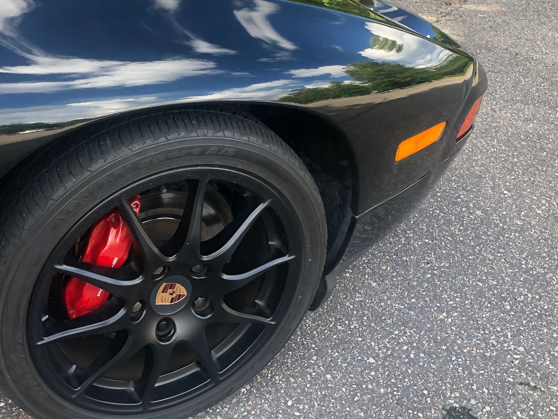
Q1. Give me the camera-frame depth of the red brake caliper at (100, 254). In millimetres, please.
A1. Depth: 1432 millimetres.

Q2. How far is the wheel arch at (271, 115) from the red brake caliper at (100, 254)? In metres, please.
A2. That's roughly 0.410 metres.

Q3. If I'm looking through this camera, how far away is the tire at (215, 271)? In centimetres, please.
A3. Close to 144.3 centimetres.

